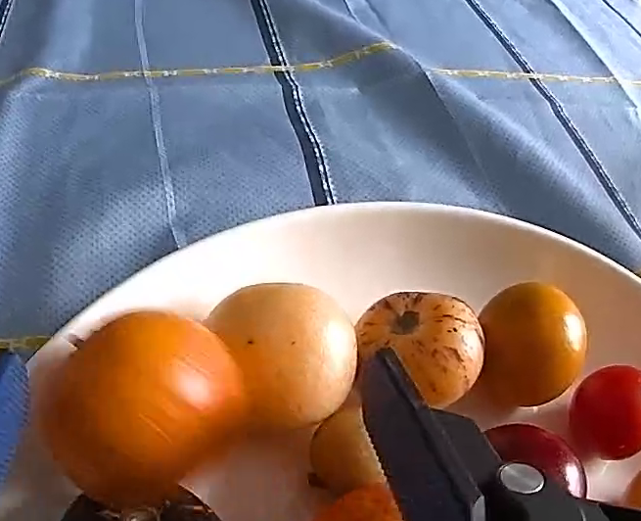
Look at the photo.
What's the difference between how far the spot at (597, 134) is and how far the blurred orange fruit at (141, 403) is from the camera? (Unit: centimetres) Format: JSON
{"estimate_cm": 19.8}
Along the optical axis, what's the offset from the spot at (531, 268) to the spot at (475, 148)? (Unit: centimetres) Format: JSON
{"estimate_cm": 8.0}
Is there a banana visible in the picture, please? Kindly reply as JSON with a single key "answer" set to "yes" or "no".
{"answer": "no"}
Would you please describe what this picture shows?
A white dish holding several round, fruit-like items in orange, yellow, red and dark red sits on a blue cloth with stitched lines, with a dark gripper jaw reaching in at the front.
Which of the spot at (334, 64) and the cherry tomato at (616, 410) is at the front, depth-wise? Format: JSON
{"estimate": "cherry tomato at (616, 410)"}
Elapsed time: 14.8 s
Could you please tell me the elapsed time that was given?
The elapsed time given is 14.8 s.
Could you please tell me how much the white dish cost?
Sorry, the photo can't show that.
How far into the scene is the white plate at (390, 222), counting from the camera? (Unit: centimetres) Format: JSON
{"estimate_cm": 19.6}
